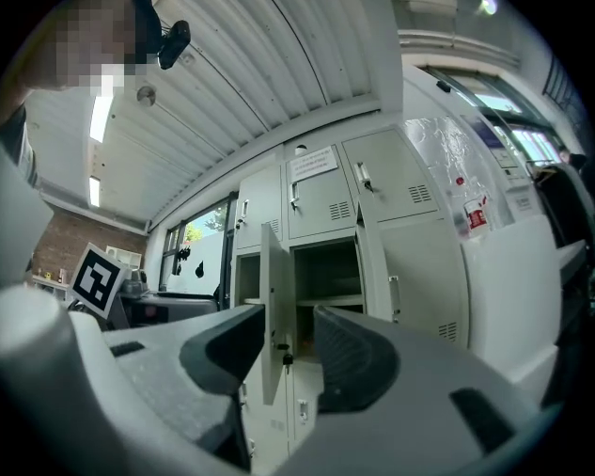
Checking: how far is point [182, 289] from my camera right now? Close to 1289 mm.
Of the two, point [260, 121] and point [263, 308], which is closest to the camera? It looks like point [263, 308] is nearer.
Could you estimate how far point [325, 233] is from the camera? That's 501 mm.
Could you check which is nearer to the camera, point [274, 257] or point [395, 210]? Point [274, 257] is nearer.
Estimate how far from the lens point [366, 135] is. About 537 mm from the camera.
